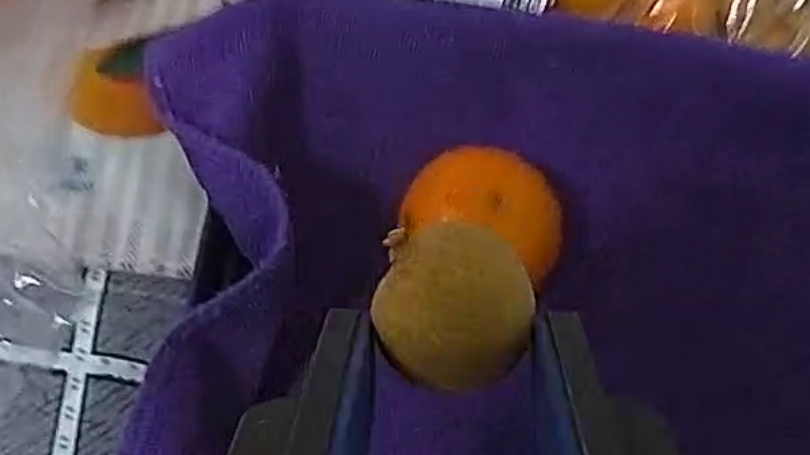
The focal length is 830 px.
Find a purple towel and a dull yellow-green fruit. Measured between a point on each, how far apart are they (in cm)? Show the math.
Purple towel: at (786, 262), depth ≈ 23.5 cm
Dull yellow-green fruit: at (451, 305), depth ≈ 11.2 cm
Difference in the image plane ≈ 10.4 cm
Depth difference = 23.5 - 11.2 = 12.3 cm
Straight-line distance = √(difference in the image plane² + depth difference²) = √(10.4² + 12.3²) = 16.1 cm
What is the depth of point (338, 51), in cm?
22.5
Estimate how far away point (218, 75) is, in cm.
20.5
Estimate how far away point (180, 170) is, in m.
0.231
